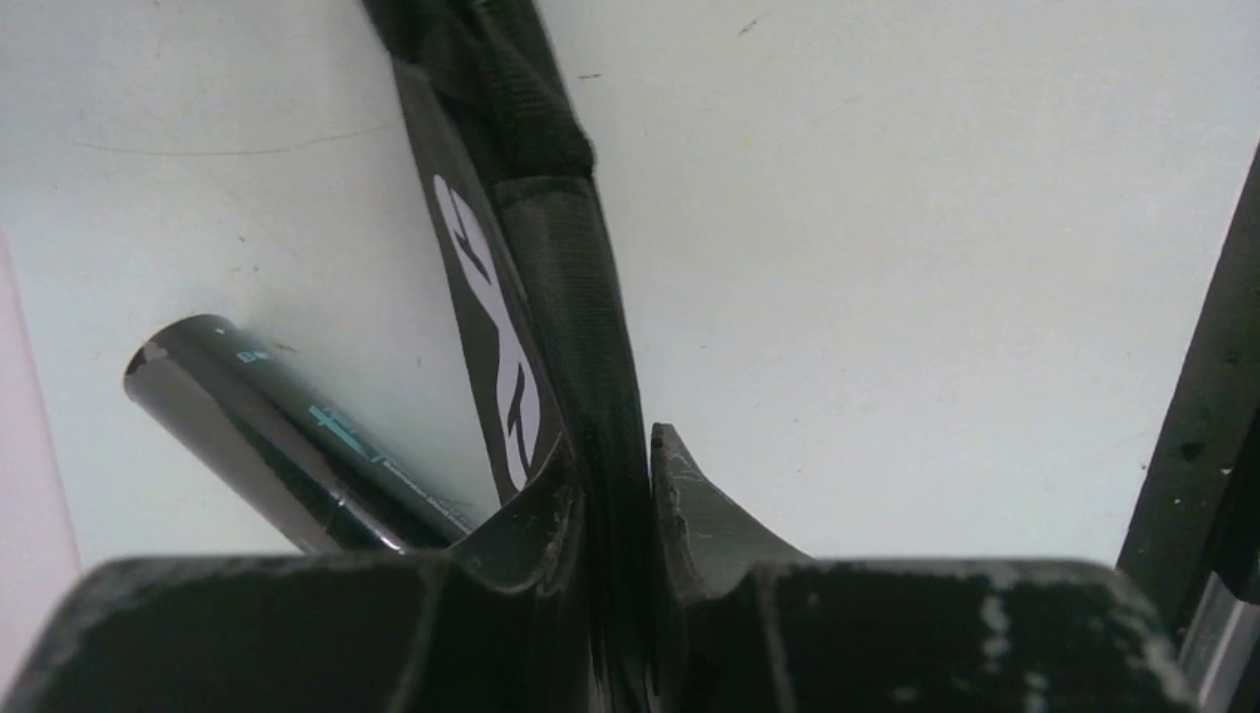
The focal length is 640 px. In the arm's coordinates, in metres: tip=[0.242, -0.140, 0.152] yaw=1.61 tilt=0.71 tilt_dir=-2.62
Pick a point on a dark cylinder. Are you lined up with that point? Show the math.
Dark cylinder: at (211, 385)
Spot straight below the gripper: (751, 319)
Gap right in the picture: about -0.276 m
Gap up in the picture: about -0.045 m
Picture right, in the arm's axes = (cos(yaw), sin(yaw)) = (cos(1.61), sin(1.61)) = (-0.039, 0.999)
Picture up, in the arm's axes = (-sin(yaw), cos(yaw)) = (-0.999, -0.039)
Move = gap right * picture right + gap up * picture up = -0.276 * (-0.039, 0.999) + (-0.045) * (-0.999, -0.039) = (0.056, -0.274) m
Goal = tip + move = (0.242, -0.140) + (0.056, -0.274) = (0.298, -0.414) m
Distance to move = sqrt(0.056^2 + (-0.274)^2) = 0.280 m
Lined up (within 0.02 m)? 0.280 >= 0.02, so no
